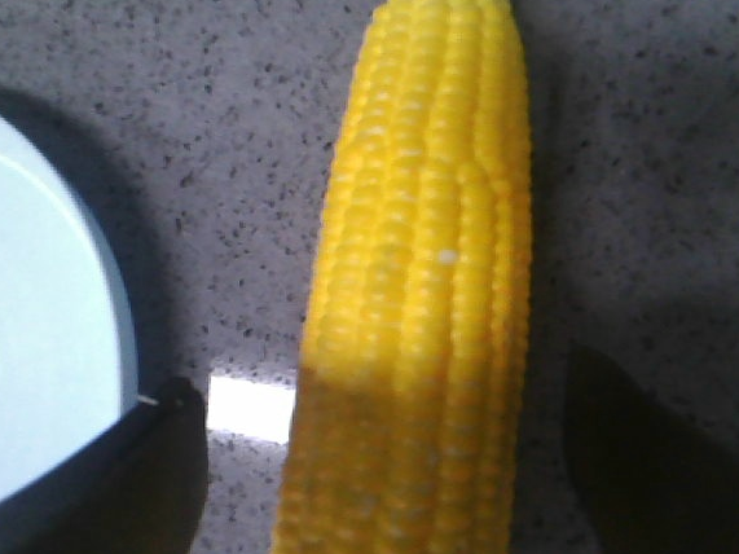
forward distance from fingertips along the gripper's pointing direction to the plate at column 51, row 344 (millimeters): 65
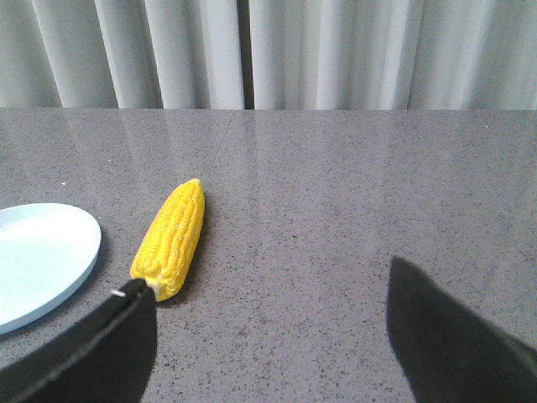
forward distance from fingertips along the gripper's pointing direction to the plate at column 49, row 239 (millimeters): 305
